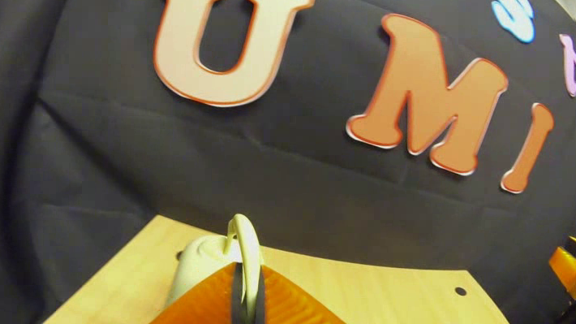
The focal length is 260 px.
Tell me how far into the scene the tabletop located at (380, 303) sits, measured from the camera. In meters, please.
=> approximately 0.55 m
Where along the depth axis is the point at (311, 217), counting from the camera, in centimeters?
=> approximately 64 cm
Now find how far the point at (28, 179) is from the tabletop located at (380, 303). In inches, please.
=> approximately 41 in
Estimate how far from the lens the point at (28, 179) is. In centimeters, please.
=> approximately 45 cm
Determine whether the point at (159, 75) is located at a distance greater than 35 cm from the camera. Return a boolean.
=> true
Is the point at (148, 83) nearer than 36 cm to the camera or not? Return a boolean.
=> false
